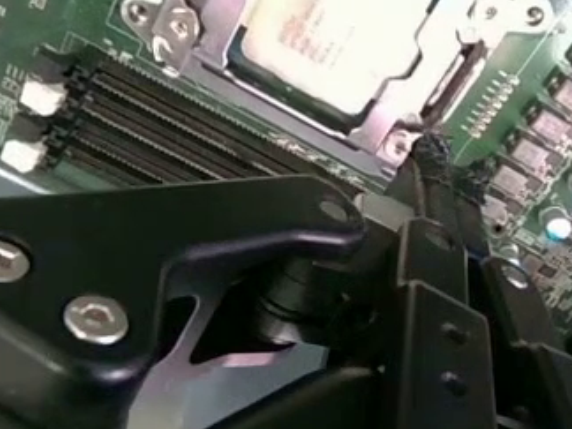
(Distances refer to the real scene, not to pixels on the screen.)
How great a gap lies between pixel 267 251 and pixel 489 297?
3.9cm

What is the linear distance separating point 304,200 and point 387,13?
0.092m

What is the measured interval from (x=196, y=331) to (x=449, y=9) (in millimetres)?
120

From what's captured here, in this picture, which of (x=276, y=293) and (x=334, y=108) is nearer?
(x=276, y=293)

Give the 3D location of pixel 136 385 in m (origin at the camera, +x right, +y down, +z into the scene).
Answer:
(-0.015, 0.018, 0.074)

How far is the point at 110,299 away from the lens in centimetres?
7.7

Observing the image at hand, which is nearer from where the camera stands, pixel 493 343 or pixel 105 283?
pixel 105 283

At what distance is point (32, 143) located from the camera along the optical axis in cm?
21.2

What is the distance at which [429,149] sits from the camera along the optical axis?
0.524 ft

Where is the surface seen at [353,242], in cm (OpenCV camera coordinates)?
(1.1, 0.4, 11.0)

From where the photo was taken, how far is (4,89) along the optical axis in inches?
8.67

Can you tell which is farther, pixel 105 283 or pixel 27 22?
pixel 27 22

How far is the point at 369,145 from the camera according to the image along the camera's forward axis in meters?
0.205

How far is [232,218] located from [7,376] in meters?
0.038

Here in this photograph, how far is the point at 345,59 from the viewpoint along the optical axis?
0.192 metres

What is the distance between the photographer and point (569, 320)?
0.774 feet

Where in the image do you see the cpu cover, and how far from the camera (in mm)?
[475,9], 182 mm

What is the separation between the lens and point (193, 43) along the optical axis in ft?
0.652
